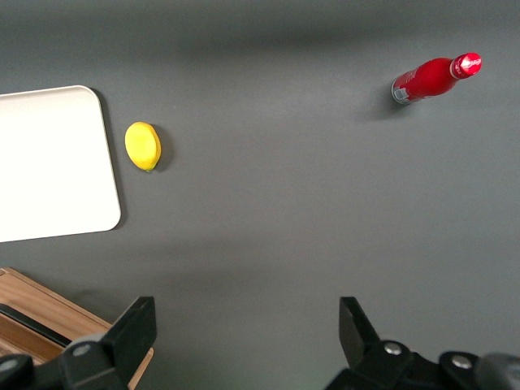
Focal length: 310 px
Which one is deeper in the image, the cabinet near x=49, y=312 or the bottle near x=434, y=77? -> The cabinet
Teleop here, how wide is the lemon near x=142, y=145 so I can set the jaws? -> About 6.0 cm
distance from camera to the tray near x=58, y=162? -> About 58.2 cm
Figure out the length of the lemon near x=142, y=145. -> About 8.6 cm
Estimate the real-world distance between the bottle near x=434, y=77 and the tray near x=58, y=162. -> About 64.5 cm
